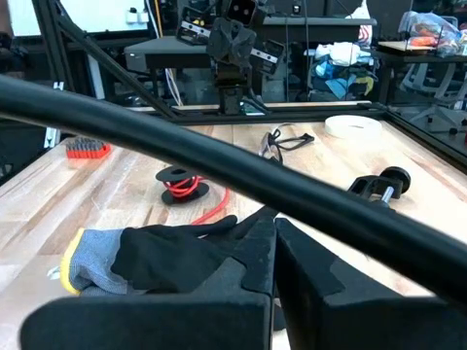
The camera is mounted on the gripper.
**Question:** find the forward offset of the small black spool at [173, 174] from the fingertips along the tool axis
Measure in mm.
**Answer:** About 295 mm.

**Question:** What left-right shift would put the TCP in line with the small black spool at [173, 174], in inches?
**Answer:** Left: 4.2 in.

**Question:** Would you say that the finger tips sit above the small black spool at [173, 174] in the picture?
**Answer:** No.

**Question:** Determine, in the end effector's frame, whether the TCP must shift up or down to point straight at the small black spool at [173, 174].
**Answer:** Down.

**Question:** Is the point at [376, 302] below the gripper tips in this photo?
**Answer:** Yes.

